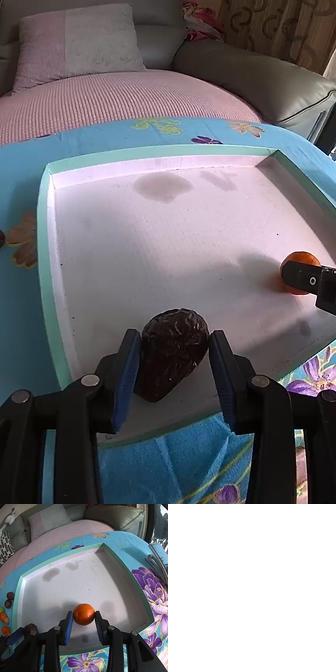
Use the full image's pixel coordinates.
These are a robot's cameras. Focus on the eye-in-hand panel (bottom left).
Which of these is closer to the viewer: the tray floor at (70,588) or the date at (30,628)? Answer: The date.
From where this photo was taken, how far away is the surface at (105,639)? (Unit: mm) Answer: Approximately 65 millimetres.
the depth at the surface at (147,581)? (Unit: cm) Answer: Approximately 14.3 centimetres.
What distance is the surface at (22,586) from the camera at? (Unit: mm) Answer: Approximately 205 millimetres.
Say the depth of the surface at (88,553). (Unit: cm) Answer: Approximately 22.0 centimetres.
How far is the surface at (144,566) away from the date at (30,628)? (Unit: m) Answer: Approximately 0.310 metres.
